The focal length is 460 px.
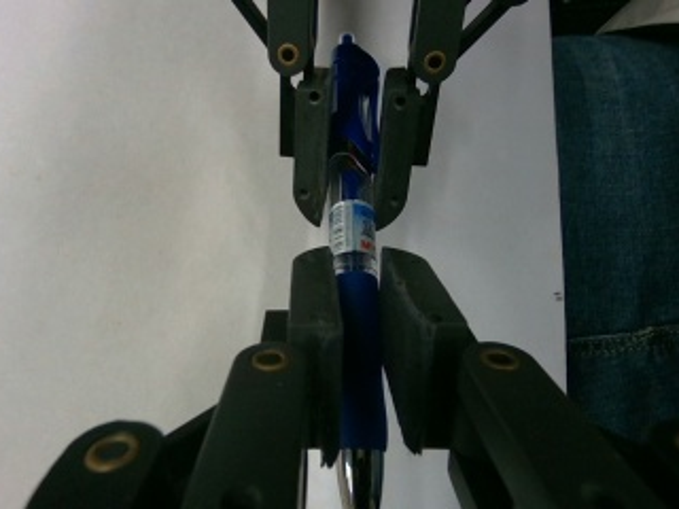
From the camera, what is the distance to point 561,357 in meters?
0.151

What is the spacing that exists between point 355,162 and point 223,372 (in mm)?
80

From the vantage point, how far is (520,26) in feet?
0.588

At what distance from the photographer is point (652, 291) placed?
0.690 ft

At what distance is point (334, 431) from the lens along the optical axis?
73mm

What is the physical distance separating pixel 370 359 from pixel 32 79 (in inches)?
6.92

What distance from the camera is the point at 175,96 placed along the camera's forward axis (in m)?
0.171

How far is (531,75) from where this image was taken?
17.4 cm

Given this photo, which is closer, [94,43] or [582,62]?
[94,43]

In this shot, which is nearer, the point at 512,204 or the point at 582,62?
the point at 512,204

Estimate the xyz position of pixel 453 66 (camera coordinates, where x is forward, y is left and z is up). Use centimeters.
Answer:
(11.3, -2.7, 4.6)

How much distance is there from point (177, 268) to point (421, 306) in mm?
107

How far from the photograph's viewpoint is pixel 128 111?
170mm

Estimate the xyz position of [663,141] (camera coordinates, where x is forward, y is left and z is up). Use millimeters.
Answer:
(220, -150, 53)

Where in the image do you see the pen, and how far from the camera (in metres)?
(355, 227), 0.097 metres

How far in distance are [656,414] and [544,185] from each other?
0.384 ft

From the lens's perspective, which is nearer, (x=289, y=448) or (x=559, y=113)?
(x=289, y=448)

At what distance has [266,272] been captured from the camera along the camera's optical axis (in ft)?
0.513
